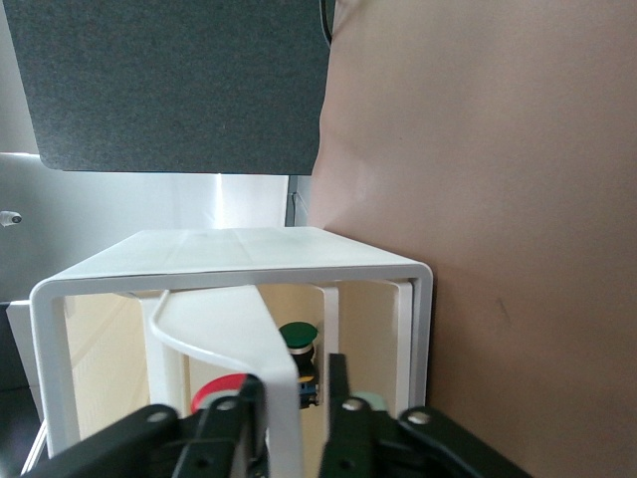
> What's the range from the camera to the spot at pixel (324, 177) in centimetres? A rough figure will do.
65
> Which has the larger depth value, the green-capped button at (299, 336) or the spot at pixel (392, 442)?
green-capped button at (299, 336)
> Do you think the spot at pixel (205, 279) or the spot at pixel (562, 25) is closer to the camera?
spot at pixel (562, 25)
